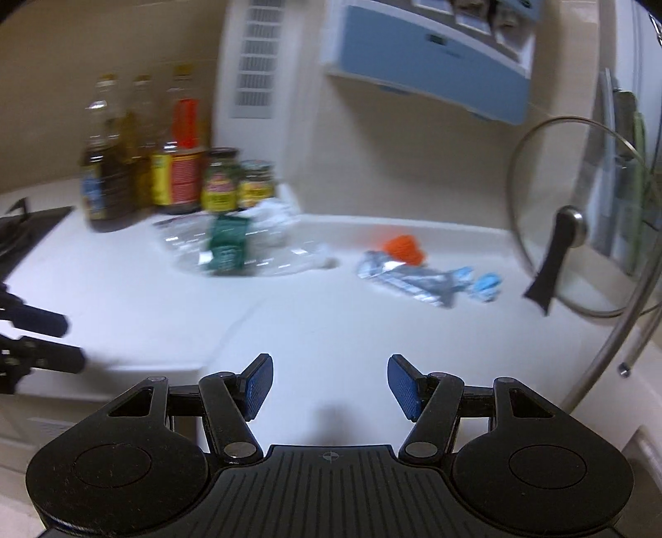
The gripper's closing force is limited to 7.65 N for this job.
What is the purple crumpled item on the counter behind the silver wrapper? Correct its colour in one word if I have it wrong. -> Orange
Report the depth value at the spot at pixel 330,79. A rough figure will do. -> Seen from the camera, the spot at pixel 330,79 lies at a depth of 336 mm.
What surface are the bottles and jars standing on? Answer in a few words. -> A white kitchen countertop
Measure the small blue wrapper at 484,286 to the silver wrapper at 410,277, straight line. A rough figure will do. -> distance from the small blue wrapper at 484,286 to the silver wrapper at 410,277 is roughly 117 mm
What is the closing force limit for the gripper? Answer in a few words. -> 7.65 N
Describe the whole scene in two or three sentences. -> A white kitchen counter runs along a beige wall, with bottles and jars grouped at the back left and a clear plastic bottle with a green label lying in front of them. Further right are a crumpled silver wrapper, an orange item and a small blue item, with a round glass lid leaning at the right side. Two black gripper fingers with blue inner pads reach in from the bottom edge.
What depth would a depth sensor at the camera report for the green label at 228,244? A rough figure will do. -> The distance from the camera to the green label at 228,244 comes out to 376 mm.
